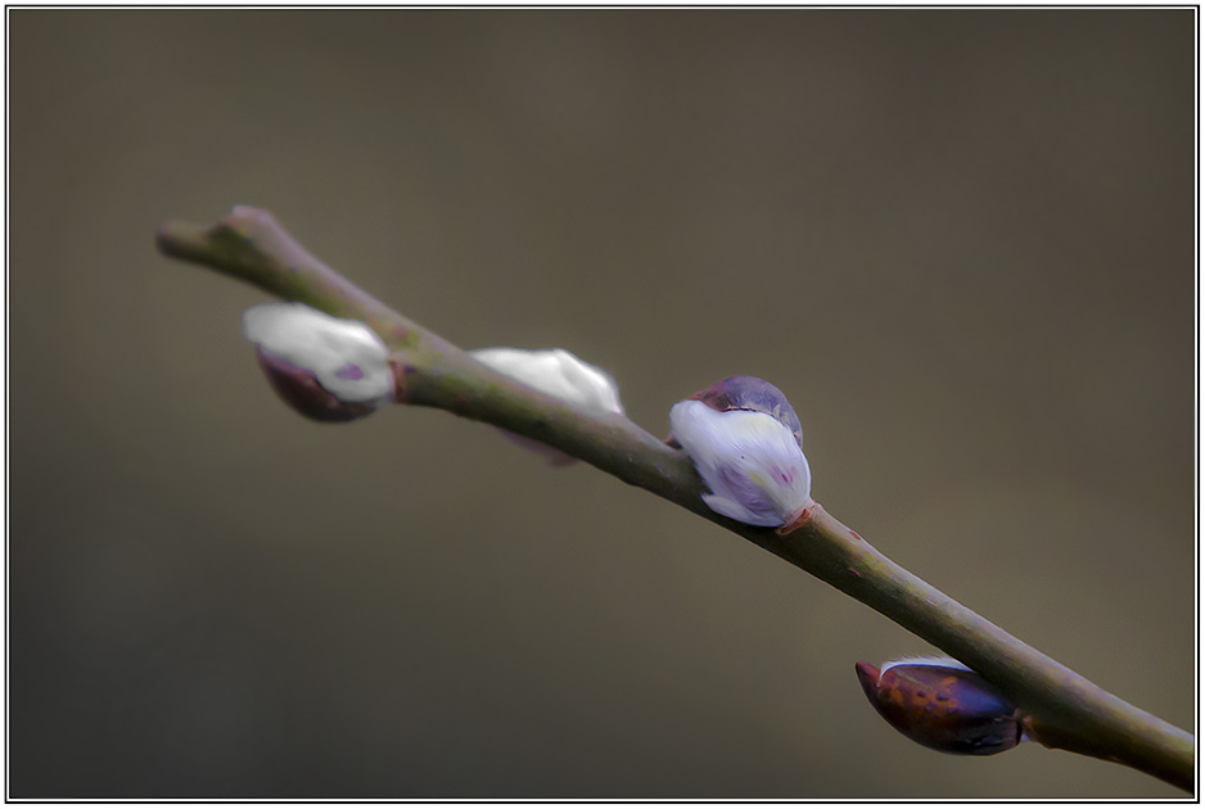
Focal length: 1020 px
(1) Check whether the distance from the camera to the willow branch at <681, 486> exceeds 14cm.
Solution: Nope.
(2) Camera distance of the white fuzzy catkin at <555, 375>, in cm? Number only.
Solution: 6.1
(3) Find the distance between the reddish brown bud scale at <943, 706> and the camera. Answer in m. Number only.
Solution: 0.057
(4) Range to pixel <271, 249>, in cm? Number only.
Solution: 5.9
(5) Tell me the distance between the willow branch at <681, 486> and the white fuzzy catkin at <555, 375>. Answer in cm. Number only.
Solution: 1.0
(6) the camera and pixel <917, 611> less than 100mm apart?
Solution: Yep.
